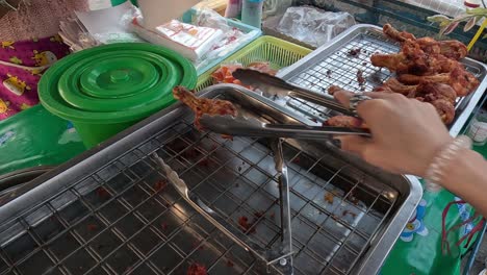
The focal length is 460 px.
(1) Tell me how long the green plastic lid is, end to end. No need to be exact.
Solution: 0.22 metres
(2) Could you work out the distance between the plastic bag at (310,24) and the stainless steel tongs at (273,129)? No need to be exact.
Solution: 0.58 metres
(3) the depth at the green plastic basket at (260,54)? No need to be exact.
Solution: 0.90 metres
